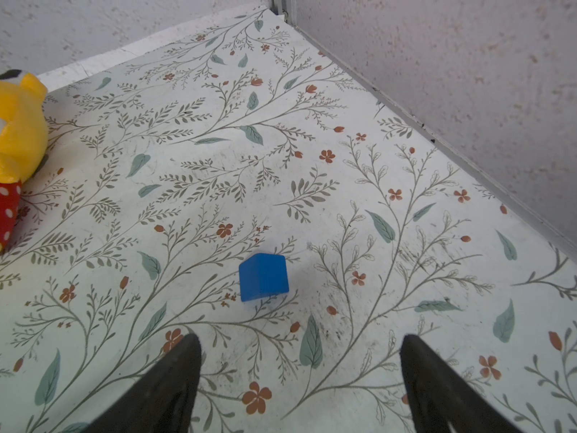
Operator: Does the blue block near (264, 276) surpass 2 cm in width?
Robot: yes
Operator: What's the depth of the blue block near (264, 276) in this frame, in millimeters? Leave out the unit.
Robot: 188
